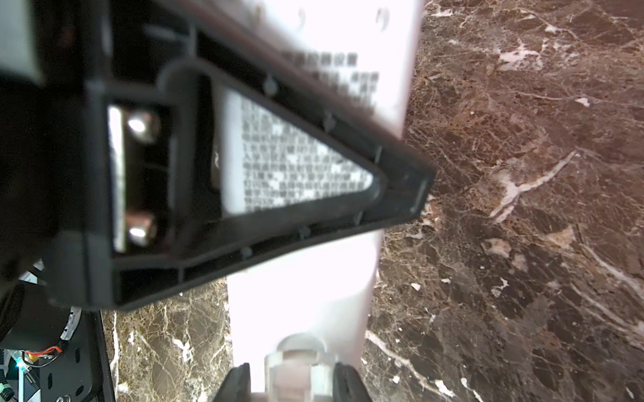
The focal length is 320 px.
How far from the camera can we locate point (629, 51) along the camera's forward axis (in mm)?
258

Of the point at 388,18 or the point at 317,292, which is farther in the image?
the point at 317,292

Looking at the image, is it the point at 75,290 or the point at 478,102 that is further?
the point at 478,102

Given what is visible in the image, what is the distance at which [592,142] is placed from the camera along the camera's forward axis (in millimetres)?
240

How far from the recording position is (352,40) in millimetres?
71

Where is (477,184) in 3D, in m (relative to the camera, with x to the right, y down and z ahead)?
(0.115, -0.011, 0.253)

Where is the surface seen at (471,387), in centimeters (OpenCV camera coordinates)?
(8.9, 10.6, 20.2)

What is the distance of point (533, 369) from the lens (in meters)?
0.197

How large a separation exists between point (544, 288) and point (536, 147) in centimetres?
9.7

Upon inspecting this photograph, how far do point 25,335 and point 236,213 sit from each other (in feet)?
1.181

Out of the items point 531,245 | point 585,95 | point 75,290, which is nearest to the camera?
point 75,290

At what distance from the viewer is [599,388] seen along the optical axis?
18.6 cm

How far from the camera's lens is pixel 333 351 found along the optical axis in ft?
0.341

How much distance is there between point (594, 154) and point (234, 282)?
25.8cm

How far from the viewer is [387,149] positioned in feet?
0.247

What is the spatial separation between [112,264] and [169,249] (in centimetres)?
1.1

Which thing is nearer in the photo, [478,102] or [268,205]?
[268,205]

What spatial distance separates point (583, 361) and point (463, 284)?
0.067 m

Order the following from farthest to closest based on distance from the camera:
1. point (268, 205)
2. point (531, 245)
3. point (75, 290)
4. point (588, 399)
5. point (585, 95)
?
point (585, 95) → point (531, 245) → point (588, 399) → point (268, 205) → point (75, 290)

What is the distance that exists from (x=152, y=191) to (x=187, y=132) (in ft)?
0.047

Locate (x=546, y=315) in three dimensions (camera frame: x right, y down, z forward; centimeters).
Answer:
(13.3, 6.5, 20.6)

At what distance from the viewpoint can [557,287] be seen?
0.211 meters

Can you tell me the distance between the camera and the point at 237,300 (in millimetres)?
99
